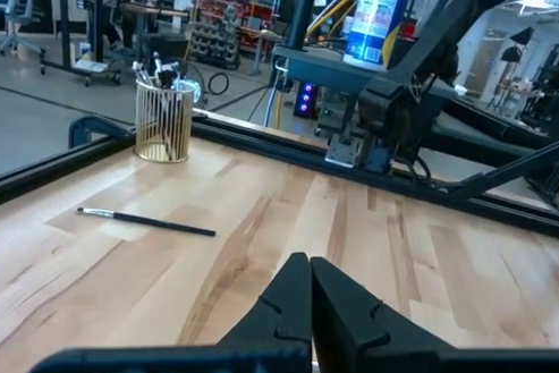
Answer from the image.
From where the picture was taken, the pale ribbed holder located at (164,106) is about 49.4 centimeters away.
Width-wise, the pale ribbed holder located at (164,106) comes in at 7.4 centimeters.
